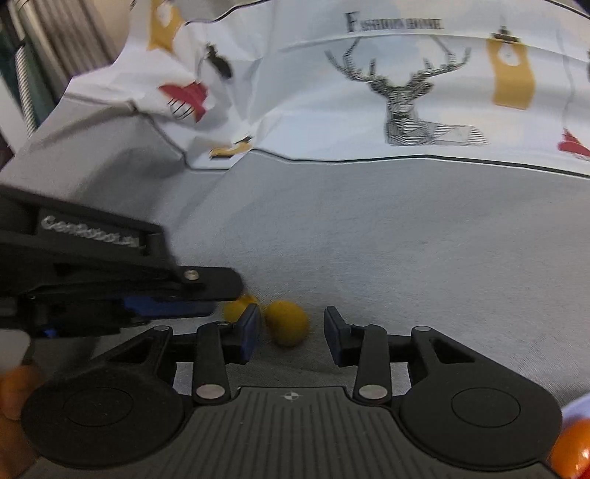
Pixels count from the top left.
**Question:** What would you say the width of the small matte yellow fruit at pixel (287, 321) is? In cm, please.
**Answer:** Approx. 2.5 cm.

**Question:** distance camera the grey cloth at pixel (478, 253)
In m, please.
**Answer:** Approx. 0.172 m.

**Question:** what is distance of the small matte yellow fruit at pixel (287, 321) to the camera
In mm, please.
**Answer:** Approx. 159 mm.

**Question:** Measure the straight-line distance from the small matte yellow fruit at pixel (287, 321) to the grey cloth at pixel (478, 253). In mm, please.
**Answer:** Approx. 147 mm.

